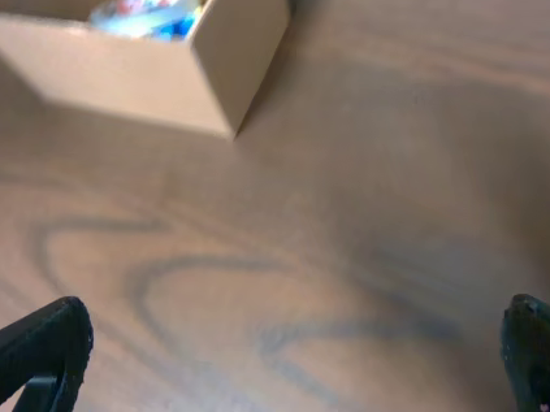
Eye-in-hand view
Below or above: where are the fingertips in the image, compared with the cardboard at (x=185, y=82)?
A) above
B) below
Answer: B
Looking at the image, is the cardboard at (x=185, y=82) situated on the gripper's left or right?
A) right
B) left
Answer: B
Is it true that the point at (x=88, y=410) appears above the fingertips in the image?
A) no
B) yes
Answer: A
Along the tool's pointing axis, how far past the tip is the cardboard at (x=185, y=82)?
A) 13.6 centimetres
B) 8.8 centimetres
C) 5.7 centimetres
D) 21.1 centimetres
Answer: D
